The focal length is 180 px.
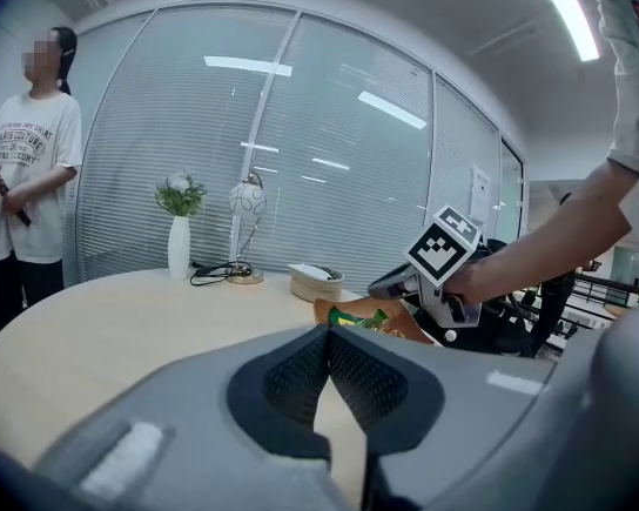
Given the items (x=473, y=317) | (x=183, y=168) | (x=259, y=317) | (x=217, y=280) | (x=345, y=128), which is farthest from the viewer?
(x=345, y=128)

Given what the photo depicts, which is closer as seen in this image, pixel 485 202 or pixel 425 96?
pixel 425 96

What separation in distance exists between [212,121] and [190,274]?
0.719m

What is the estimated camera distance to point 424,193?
99.3cm

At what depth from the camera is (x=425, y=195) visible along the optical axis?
3.278ft

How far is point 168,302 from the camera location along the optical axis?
0.380m

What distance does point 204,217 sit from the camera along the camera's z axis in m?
0.749

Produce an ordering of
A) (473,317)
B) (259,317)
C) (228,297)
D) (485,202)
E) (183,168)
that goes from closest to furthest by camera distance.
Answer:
1. (473,317)
2. (259,317)
3. (228,297)
4. (183,168)
5. (485,202)

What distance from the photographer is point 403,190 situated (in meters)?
0.953

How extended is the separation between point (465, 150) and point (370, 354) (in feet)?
5.667

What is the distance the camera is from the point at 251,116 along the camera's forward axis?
68.8cm

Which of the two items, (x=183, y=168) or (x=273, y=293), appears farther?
(x=183, y=168)

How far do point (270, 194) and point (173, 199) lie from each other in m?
0.431

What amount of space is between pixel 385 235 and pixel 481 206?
3.569 feet

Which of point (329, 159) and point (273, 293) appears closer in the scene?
point (273, 293)

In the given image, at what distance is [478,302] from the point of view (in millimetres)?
182

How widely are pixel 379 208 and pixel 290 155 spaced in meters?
0.554

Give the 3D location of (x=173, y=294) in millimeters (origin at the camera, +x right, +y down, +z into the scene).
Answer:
(-412, 117, 423)

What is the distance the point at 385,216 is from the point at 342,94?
2.439 ft

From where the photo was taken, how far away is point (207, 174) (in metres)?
0.708

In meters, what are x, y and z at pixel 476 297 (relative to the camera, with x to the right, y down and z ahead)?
(0.199, 0.059, 0.181)

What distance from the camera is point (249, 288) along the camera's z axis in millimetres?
592

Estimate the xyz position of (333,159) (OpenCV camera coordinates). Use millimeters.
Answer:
(67, -489, 822)
